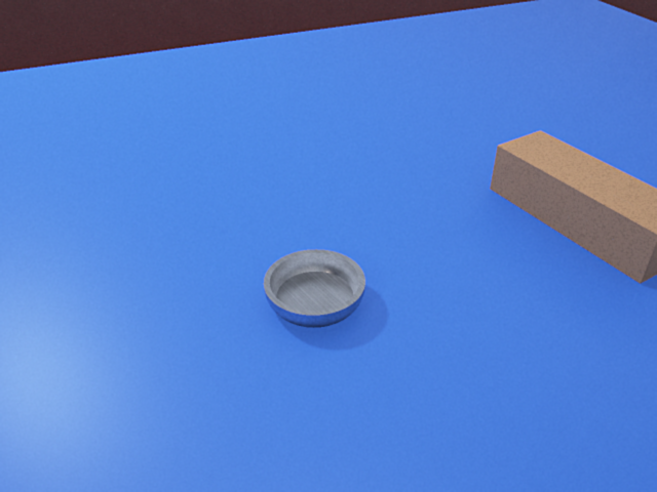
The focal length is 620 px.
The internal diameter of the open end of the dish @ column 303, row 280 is 57 millimeters.
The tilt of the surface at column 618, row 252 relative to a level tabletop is 90°.
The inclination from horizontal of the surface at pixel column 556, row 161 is 0°.
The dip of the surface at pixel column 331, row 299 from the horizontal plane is 0°.
